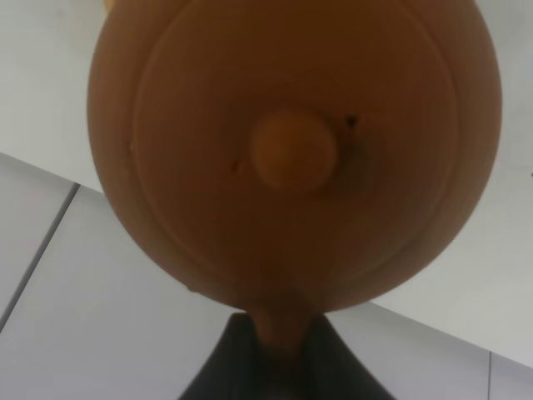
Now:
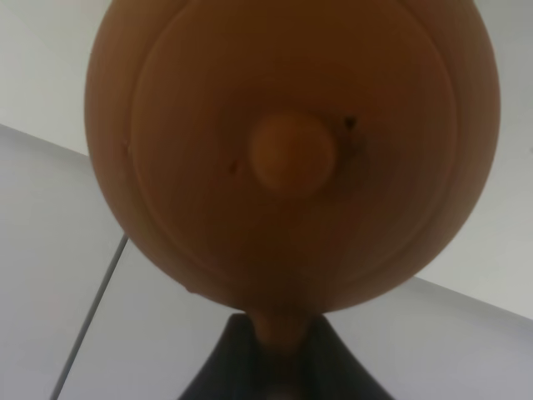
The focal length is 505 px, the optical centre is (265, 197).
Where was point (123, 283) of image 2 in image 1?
[39, 288]
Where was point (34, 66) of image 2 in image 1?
out of view
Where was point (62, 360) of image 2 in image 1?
out of view
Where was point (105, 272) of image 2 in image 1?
[19, 275]
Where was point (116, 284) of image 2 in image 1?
[31, 288]
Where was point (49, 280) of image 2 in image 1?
out of view
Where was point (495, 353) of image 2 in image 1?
[413, 362]
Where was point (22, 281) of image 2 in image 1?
out of view
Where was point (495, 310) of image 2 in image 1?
[413, 319]
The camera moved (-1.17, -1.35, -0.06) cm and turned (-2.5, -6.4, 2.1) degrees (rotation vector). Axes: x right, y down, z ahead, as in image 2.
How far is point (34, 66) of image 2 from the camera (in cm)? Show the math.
Same point in image 1: out of view, so can't triangulate
Depth: about 32.7 cm
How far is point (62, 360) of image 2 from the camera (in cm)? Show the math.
Same point in image 1: out of view, so can't triangulate
Depth: about 45.7 cm
